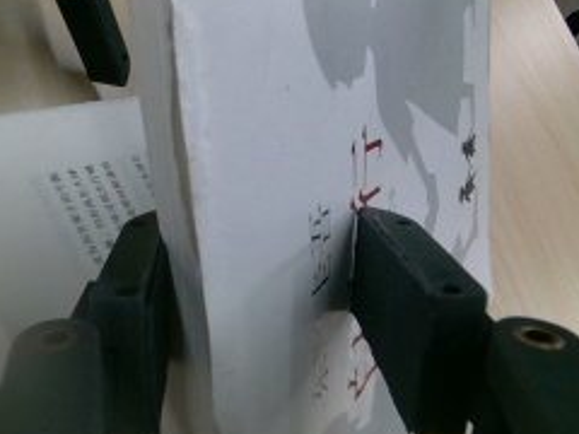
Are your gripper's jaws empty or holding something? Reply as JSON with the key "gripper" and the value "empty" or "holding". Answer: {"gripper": "holding"}
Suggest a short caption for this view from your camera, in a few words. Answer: Robot gripper grasping a white book
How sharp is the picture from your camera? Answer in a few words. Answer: Somewhat blurry and soft
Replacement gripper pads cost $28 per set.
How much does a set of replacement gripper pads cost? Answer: A set of replacement gripper pads costs $28.
what is distance between the point @ (x=61, y=208) and the point at (x=322, y=30)
[centimeters] Number only. Answer: 9.2
